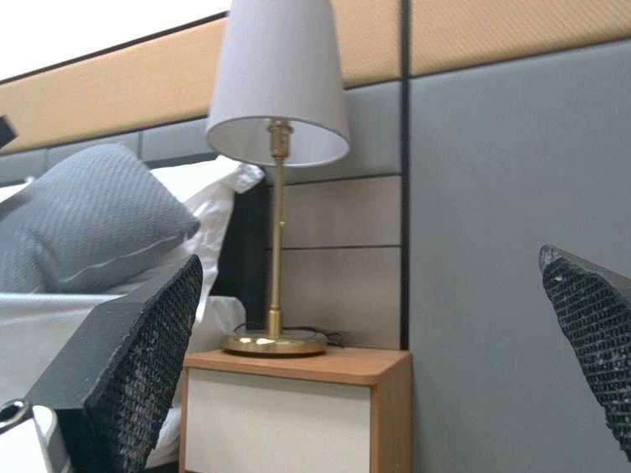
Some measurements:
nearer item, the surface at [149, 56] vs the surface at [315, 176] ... surface at [315, 176]
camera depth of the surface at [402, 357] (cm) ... 82.9
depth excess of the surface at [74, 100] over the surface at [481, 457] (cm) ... 54.2
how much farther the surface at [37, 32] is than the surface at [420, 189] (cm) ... 68.0
